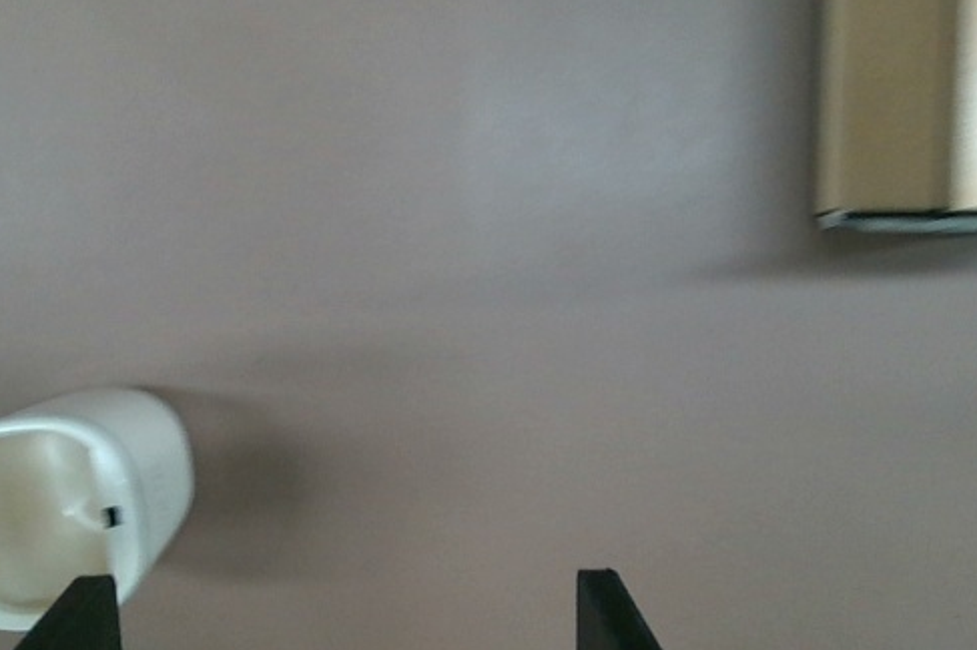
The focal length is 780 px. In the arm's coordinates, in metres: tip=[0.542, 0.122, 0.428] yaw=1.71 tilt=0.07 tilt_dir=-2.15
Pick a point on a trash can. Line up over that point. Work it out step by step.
Trash can: pixel (55, 508)
Going straight down, the gripper lands at: (425, 324)
Gap right in the picture ≈ -0.234 m
Gap up in the picture ≈ -0.105 m
Picture right, in the arm's axes = (cos(yaw), sin(yaw)) = (cos(1.71), sin(1.71)) = (-0.139, 0.990)
Picture up, in the arm's axes = (-sin(yaw), cos(yaw)) = (-0.990, -0.139)
Move = gap right × picture right + gap up × picture up = -0.234 × (-0.139, 0.990) + (-0.105) × (-0.990, -0.139) = (0.136, -0.217) m
Goal = tip + move = (0.542, 0.122) + (0.136, -0.217) = (0.678, -0.095) m
Distance to move = √(0.136² + (-0.217)²) = 0.256 m
Lined up to begin with (within 0.02 m)? 0.256 ≥ 0.02, so no
